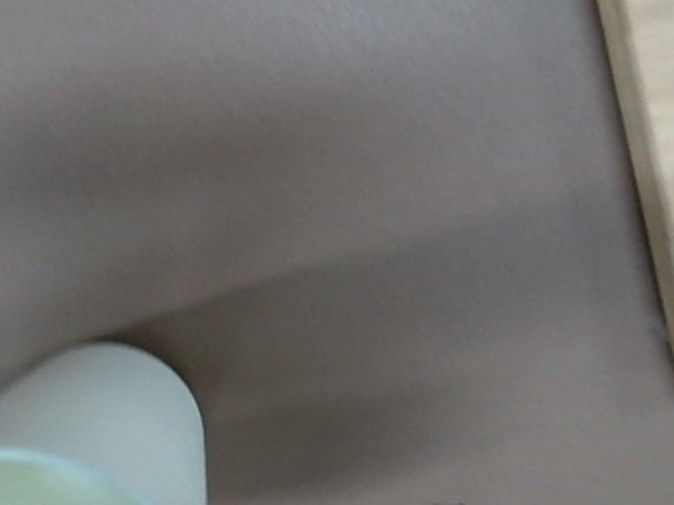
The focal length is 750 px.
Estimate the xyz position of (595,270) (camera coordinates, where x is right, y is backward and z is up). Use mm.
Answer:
(74, -222, -5)

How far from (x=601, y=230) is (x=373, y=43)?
84 millimetres

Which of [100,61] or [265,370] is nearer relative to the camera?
[100,61]

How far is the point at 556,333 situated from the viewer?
226mm

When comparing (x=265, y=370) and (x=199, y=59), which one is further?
(x=265, y=370)

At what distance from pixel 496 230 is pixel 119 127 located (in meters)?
0.109

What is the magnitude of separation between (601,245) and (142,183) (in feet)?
0.431

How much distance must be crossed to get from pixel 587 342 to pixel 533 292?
0.077 ft

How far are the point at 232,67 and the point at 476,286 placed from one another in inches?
3.67

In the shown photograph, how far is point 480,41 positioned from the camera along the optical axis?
204 millimetres

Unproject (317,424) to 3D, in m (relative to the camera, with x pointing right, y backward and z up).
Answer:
(-0.006, -0.229, -0.052)

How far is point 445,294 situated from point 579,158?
0.053 metres

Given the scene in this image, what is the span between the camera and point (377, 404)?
0.750ft

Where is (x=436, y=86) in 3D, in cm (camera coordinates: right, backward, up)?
(2.7, -20.6, 4.5)

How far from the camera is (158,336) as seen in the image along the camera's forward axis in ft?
0.718

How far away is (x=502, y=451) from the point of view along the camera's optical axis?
0.235 metres

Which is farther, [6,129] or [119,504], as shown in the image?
[119,504]

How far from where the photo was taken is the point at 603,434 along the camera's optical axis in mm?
236

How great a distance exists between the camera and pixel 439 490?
0.237 metres

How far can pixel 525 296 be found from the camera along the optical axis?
0.223m

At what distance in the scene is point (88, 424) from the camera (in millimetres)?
158
